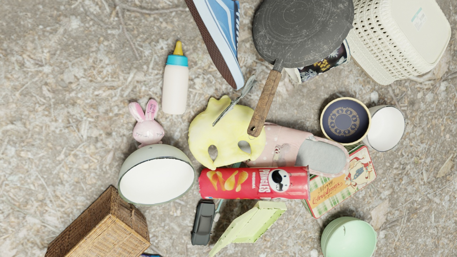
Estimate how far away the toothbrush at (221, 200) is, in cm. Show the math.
Edge pixels: (237, 162), (213, 221)
Real span across the view ~ 14.9 cm
Apparent span = sqrt((237 - 213)**2 + (221 - 162)**2) = 64 px
Focal length ~ 330 px
Depth = focal length * real span / apparent span = 330 * 14.9 / 64 = 76.8 cm
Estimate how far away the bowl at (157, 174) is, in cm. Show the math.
Edge pixels: (118, 176), (196, 175)
Real span across the view ~ 15.9 cm
Apparent span = sqrt((196 - 118)**2 + (176 - 175)**2) = 78 px
Depth = focal length * real span / apparent span = 330 * 15.9 / 78 = 67.3 cm
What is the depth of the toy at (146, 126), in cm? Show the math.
Edge pixels: (135, 102), (145, 146)
Real span across the view ~ 9.2 cm
Apparent span = sqrt((145 - 135)**2 + (146 - 102)**2) = 45 px
Depth = focal length * real span / apparent span = 330 * 9.2 / 45 = 67.5 cm
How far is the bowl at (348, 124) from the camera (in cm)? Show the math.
Edge pixels: (319, 120), (370, 120)
Real span across the view ~ 12.2 cm
Apparent span = 370 - 319 = 51 px
Depth = focal length * real span / apparent span = 330 * 12.2 / 51 = 78.9 cm
